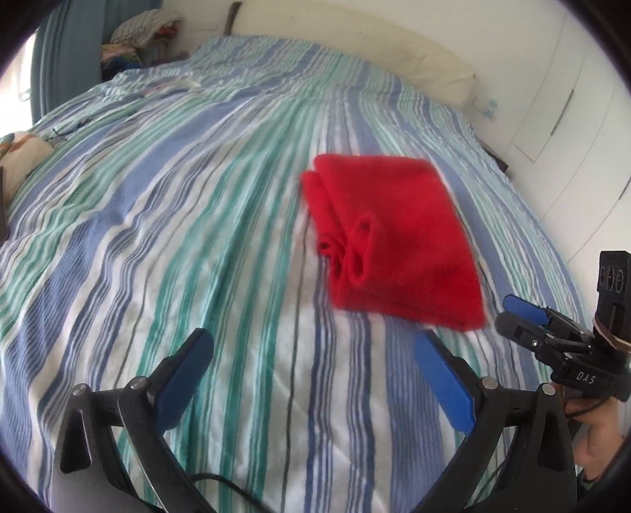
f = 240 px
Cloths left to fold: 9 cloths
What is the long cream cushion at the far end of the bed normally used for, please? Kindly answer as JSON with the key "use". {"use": "resting the head on or leaning against in bed"}
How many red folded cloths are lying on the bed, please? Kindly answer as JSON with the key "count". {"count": 1}
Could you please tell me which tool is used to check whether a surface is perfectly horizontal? A spirit level
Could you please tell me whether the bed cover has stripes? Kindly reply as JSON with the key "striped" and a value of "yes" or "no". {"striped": "yes"}
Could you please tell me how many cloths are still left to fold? There are 9 cloths left to fold.
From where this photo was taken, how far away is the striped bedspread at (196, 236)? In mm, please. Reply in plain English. It's 190 mm away.
